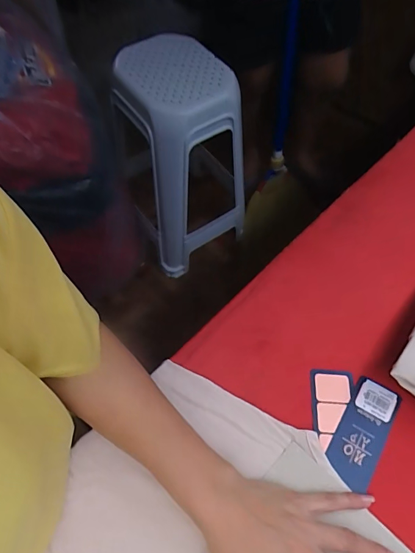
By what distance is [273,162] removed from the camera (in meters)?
1.372

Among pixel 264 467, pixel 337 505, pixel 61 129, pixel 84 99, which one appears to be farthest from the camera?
pixel 84 99

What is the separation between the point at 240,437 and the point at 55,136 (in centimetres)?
70.2

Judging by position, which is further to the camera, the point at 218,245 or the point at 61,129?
the point at 218,245

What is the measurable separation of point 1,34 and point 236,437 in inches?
35.19

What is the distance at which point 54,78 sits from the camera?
87.0 cm

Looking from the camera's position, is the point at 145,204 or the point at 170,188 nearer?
the point at 170,188

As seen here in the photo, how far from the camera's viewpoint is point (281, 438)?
15.12 inches

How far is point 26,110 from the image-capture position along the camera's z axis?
2.599ft

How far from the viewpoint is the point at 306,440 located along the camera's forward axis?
1.247ft

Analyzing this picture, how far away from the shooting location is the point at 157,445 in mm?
334

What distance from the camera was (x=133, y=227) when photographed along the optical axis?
128.7cm

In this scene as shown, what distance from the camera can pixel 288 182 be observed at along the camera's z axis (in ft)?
5.152

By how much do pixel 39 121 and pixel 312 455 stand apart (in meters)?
0.766

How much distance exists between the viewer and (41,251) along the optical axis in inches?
10.27

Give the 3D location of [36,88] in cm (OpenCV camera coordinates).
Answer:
(-36.5, -40.1, 83.9)

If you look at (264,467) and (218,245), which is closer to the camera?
(264,467)

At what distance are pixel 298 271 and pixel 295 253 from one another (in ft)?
0.088

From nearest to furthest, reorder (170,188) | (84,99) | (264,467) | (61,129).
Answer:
(264,467) < (61,129) < (84,99) < (170,188)

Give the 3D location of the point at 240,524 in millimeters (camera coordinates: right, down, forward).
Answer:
(27, 197, 314)

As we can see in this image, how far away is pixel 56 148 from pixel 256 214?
93.3 cm

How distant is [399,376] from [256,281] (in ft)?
0.618

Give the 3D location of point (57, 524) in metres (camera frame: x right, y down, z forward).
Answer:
(-0.136, 0.224, 0.356)
